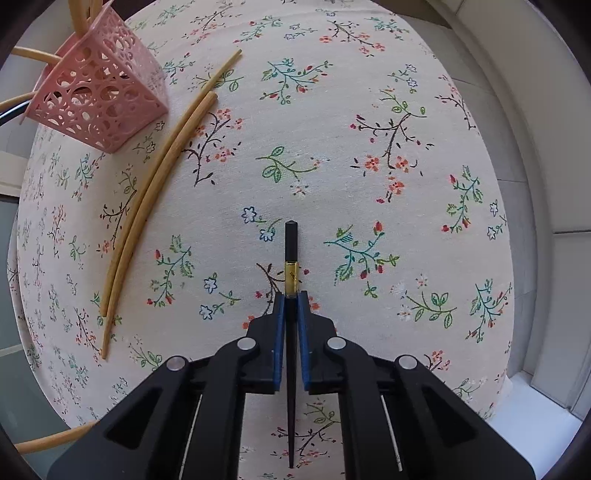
Input: Give me the depth of the counter @ (369, 92). I need it in mm.
Output: 126 mm.
Input: Give the depth of the black chopstick @ (291, 251) relative to the camera. I need it in mm.
Output: 124 mm.
Input: how about pixel (194, 388), is it farther than 28 mm from the camera
(yes/no)
Output: Yes.
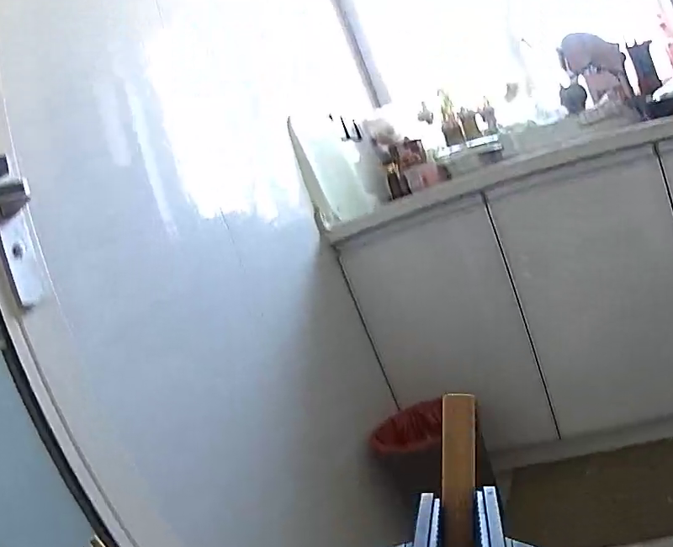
Input: Give me the depth of pixel (195, 395). I need it in mm.
Output: 821 mm.
Input: Give the depth of pixel (286, 219) relative to the camera. I need it in mm.
Output: 1205 mm.
Input: how about pixel (672, 337), is it farther than 2000 mm from the camera
(yes/no)
Output: No.
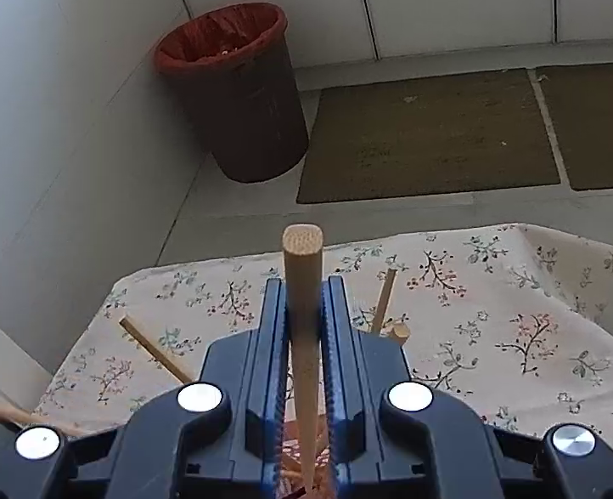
Input: Give me the depth of pixel (368, 104). I need it in mm.
Output: 1148 mm.
Input: Give the depth of pixel (353, 139) relative to the camera. I need it in mm.
Output: 1082 mm.
Input: how about pixel (64, 113), is it farther than 300 mm from the camera
(yes/no)
Output: Yes.
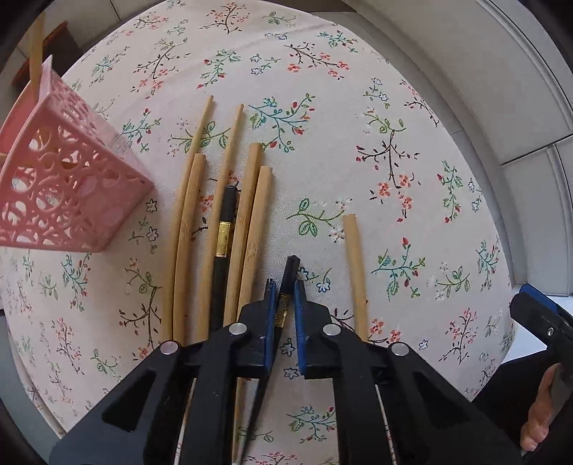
Input: Give me the depth of the black chopstick @ (291, 275). I need it in mm.
Output: 125 mm.
Input: Give the depth of the single bamboo chopstick @ (355, 265) relative to the camera. I need it in mm.
Output: 129 mm.
Input: how about the floral tablecloth @ (394, 107), is it farther than 88 mm from the camera
(yes/no)
Output: Yes.
